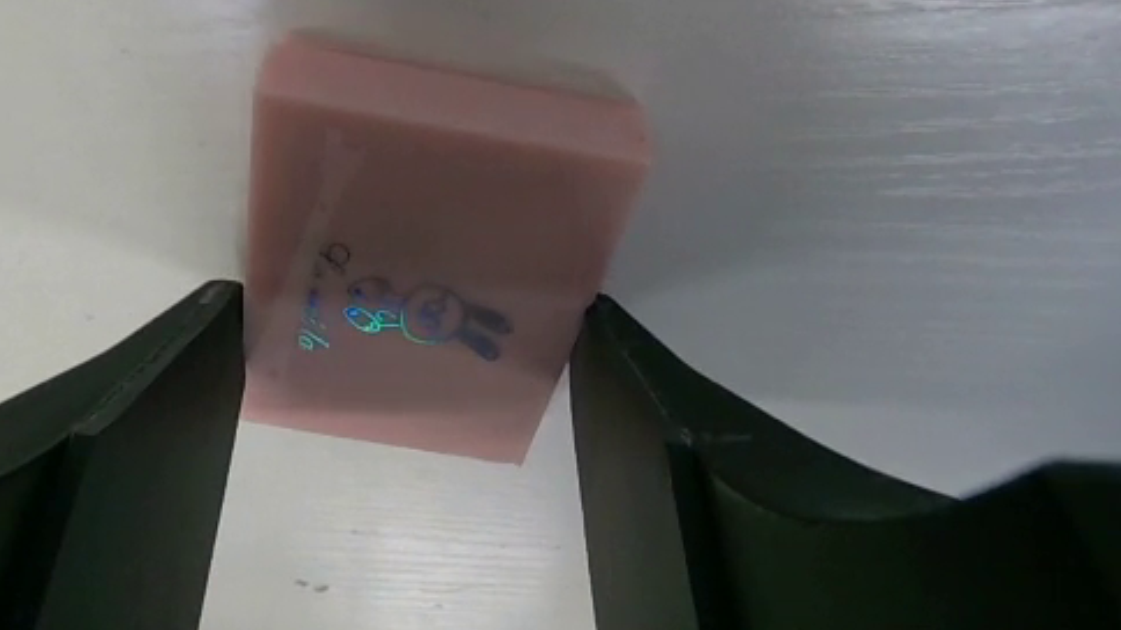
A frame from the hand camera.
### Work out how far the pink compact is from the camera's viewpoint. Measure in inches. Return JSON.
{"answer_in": 4.8}

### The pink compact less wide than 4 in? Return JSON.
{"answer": true}

